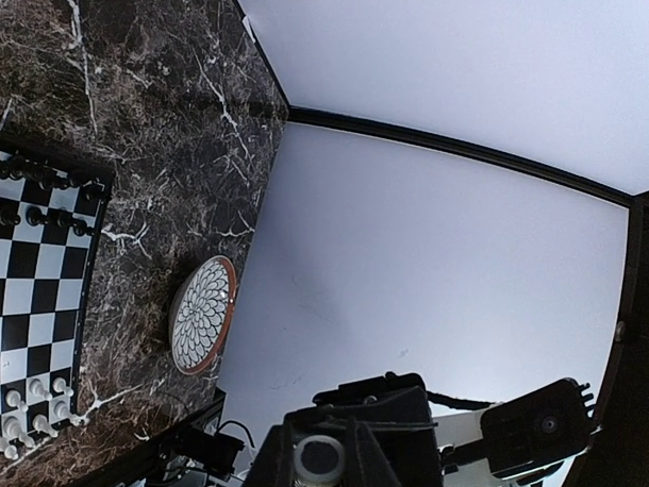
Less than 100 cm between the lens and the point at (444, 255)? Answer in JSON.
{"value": true}
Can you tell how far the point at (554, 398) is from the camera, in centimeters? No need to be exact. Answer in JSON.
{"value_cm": 13}
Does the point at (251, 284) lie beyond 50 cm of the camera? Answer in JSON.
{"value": true}
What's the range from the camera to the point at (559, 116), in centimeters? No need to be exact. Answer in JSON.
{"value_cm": 58}
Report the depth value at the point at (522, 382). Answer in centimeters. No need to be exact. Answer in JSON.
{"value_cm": 75}
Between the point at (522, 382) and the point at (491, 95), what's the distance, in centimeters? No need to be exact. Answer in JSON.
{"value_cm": 65}
